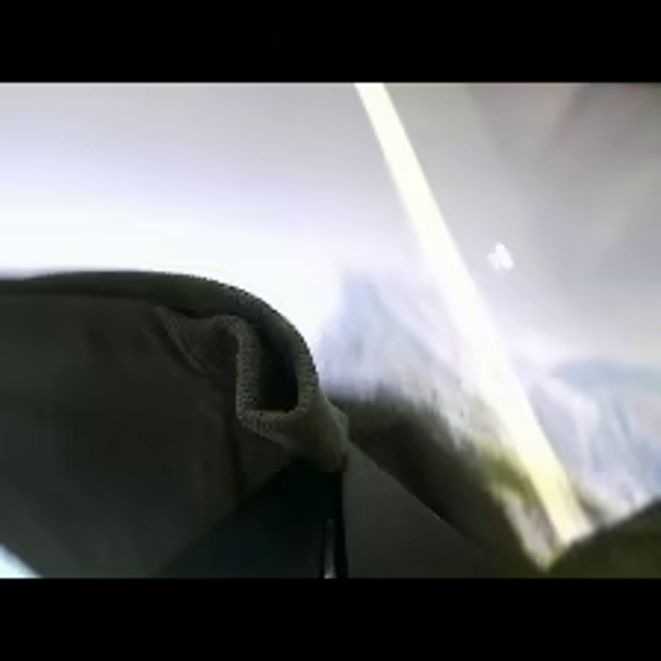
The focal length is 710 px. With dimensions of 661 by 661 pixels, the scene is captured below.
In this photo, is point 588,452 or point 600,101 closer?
point 588,452

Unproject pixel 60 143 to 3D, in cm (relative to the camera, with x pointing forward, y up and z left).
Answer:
(61.1, 17.2, 21.3)

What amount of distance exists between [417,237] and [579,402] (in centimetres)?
22.8

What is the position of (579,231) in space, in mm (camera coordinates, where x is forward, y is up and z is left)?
(806, 127, -309)

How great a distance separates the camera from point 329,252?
66.6 centimetres

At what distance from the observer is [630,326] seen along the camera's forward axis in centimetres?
76.8

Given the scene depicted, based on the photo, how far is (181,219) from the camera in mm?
623

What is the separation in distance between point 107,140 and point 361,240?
0.250 metres

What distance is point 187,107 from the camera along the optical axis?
67.5 cm

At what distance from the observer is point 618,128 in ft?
3.046

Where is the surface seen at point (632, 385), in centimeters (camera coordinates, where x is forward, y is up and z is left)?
(73.1, -4.4, -33.5)

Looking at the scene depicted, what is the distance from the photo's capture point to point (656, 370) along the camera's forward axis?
0.752 metres

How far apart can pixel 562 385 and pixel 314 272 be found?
0.270 metres

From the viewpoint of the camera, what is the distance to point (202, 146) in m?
0.663

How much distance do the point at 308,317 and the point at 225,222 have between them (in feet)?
0.373

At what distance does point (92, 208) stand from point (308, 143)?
0.767 feet

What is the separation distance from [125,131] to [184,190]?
0.076 m

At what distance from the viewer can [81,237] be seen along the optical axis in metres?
0.580

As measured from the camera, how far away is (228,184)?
0.657m

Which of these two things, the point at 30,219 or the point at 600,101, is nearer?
the point at 30,219
